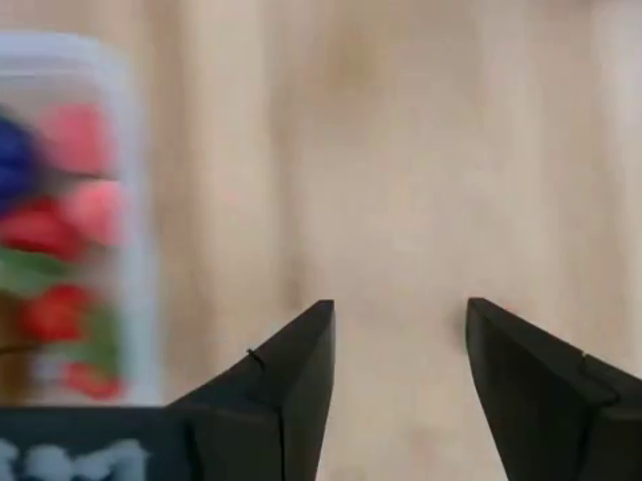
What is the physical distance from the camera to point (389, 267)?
0.763 feet

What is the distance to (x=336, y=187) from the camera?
234 mm

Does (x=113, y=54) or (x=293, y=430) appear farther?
(x=113, y=54)

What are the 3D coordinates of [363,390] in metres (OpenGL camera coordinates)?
(0.023, -0.080, -0.229)

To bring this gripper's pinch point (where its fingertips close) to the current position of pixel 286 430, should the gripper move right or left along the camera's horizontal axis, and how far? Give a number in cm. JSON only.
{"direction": "left", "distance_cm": 2.5}

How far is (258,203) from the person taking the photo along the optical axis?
0.23m

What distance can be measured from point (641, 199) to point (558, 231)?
5.7 cm

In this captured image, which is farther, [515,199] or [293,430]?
[515,199]

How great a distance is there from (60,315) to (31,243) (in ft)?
0.11

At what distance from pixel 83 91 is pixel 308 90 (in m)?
0.11

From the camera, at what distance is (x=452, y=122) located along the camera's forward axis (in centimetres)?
23.8

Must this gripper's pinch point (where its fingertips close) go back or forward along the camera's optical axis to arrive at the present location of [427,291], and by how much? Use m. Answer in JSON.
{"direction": "forward", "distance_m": 0.125}

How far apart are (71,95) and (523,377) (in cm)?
22.3

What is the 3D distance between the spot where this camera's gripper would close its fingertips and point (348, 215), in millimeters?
130

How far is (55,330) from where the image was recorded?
20.1cm

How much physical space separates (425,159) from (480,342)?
0.16m

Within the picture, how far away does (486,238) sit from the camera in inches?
9.26

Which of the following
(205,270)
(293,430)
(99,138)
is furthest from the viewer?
(205,270)

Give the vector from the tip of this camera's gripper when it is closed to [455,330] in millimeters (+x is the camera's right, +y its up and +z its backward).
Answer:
(53, -30, -125)

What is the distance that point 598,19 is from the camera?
0.24 m

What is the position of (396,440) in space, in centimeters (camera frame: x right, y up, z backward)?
(4.1, -10.7, -22.8)

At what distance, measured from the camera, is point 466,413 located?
23.0 cm

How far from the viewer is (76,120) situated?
0.20m

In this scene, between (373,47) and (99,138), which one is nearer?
(99,138)

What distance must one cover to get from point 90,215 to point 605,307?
0.27 metres

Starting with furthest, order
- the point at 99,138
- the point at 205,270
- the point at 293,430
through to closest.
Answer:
1. the point at 205,270
2. the point at 99,138
3. the point at 293,430

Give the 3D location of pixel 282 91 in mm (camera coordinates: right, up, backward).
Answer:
(-20, 80, -237)
